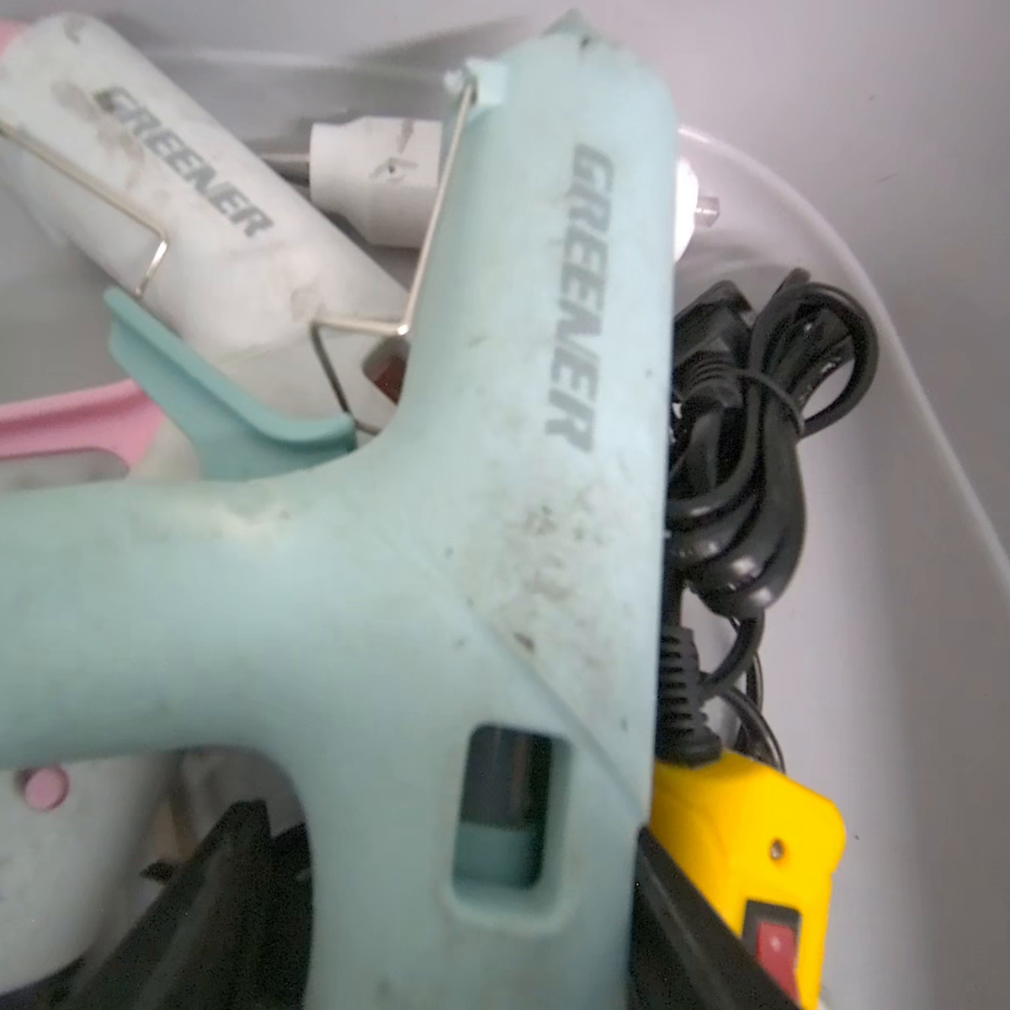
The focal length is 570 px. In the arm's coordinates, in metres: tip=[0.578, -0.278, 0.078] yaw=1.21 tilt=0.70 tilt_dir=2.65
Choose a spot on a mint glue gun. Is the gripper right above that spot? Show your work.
Mint glue gun: at (406, 567)
Where the gripper would land: (426, 823)
Offset right in the image: about -0.007 m
Offset up in the image: about 0.036 m
Image right, in the arm's axes = (cos(yaw), sin(yaw)) = (cos(1.21), sin(1.21)) = (0.353, 0.936)
Image up, in the arm's axes = (-sin(yaw), cos(yaw)) = (-0.936, 0.353)
Move = offset right * image right + offset up * image up = -0.007 * (0.353, 0.936) + 0.036 * (-0.936, 0.353) = (-0.036, 0.006) m
New position = tip + move = (0.578, -0.278) + (-0.036, 0.006) = (0.542, -0.272) m
Distance to move = sqrt((-0.036)^2 + 0.006^2) = 0.036 m
Lined up (within 0.02 m)? 0.036 >= 0.02, so no
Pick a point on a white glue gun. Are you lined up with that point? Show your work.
White glue gun: at (179, 203)
Where the gripper would land: (426, 823)
Offset right in the image: about -0.051 m
Offset up in the image: about 0.111 m
Image right, in the arm's axes = (cos(yaw), sin(yaw)) = (cos(1.21), sin(1.21)) = (0.353, 0.936)
Image up, in the arm's axes = (-sin(yaw), cos(yaw)) = (-0.936, 0.353)
Move = offset right * image right + offset up * image up = -0.051 * (0.353, 0.936) + 0.111 * (-0.936, 0.353) = (-0.122, -0.009) m
New position = tip + move = (0.578, -0.278) + (-0.122, -0.009) = (0.456, -0.287) m
Distance to move = sqrt((-0.122)^2 + (-0.009)^2) = 0.122 m
Lined up (within 0.02 m)? 0.122 >= 0.02, so no
